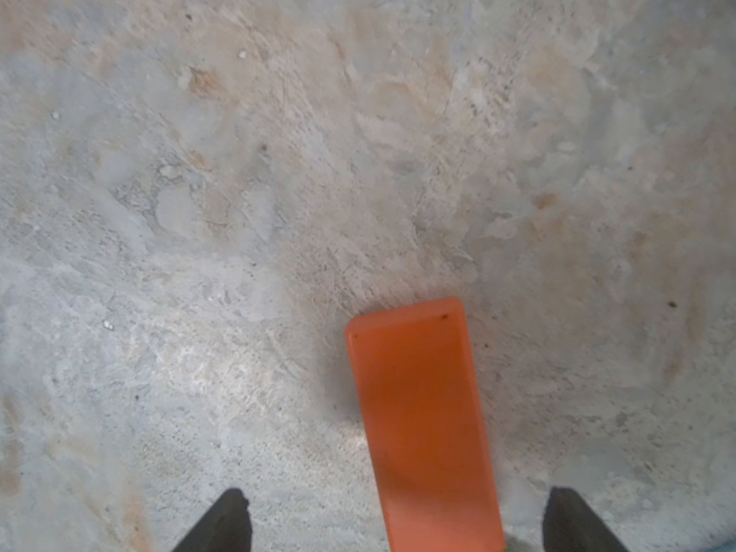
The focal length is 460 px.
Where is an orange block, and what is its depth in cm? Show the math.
Location: (410, 346)
Endpoints: (369, 445), (483, 423)
Size in pixels = √((483 − 369)² + (445 − 423)²) = 116 px
True size ≈ 2.9 cm
Distance from the camera = focal length × true size ÷ size in pixels = 460 × 2.9 ÷ 116 = 11.5 cm
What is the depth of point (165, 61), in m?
0.12
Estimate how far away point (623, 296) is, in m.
0.12
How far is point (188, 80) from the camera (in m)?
0.12
